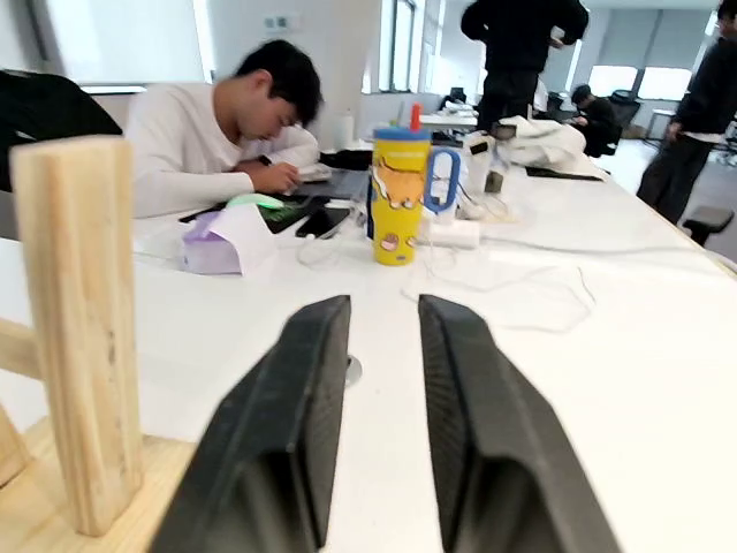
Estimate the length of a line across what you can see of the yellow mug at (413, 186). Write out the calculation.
Actual span ≈ 19.9 cm
Edge pixels: (407, 263), (419, 132)
Apparent span = √((419 − 407)² + (263 − 132)²) = 132 px
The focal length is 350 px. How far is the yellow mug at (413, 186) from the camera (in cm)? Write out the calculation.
Distance from the camera = focal length × actual span / apparent span = 350 × 19.9 / 132 = 52.8 cm
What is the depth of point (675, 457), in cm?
27.5
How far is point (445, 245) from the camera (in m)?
0.65
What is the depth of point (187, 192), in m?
0.81
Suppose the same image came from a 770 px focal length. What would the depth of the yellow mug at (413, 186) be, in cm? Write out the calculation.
Distance from the camera = focal length × actual span / apparent span = 770 × 19.9 / 132 = 116.1 cm
